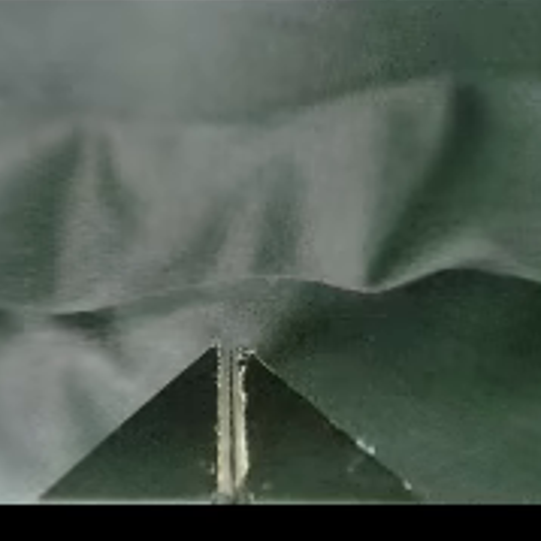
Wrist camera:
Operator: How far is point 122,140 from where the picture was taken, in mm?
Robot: I'd estimate 173 millimeters.
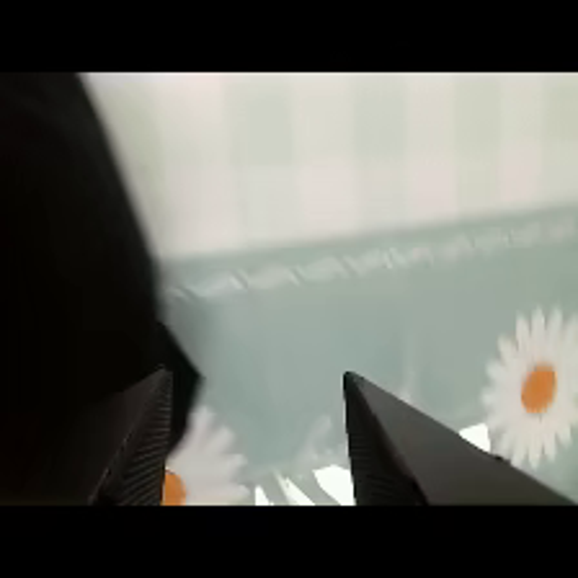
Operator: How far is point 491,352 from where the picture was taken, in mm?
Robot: I'd estimate 442 millimeters.
